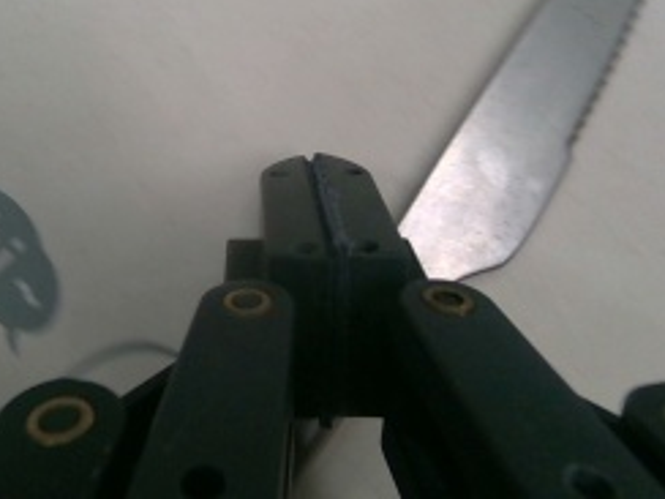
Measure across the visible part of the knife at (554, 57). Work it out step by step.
Real size ≈ 1.8 cm
Edges: (520, 36), (601, 86)
Size in pixels = √((601 − 520)² + (86 − 36)²) = 95 px
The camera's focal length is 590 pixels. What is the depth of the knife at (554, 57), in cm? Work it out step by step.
Distance = focal length × real size ÷ size in pixels = 590 × 1.8 ÷ 95 = 11.2 cm
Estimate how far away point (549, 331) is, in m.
0.10
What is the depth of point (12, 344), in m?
0.11
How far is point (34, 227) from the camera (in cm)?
11.5
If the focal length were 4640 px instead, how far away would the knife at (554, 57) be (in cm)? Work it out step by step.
Distance = focal length × real size ÷ size in pixels = 4640 × 1.8 ÷ 95 = 87.9 cm
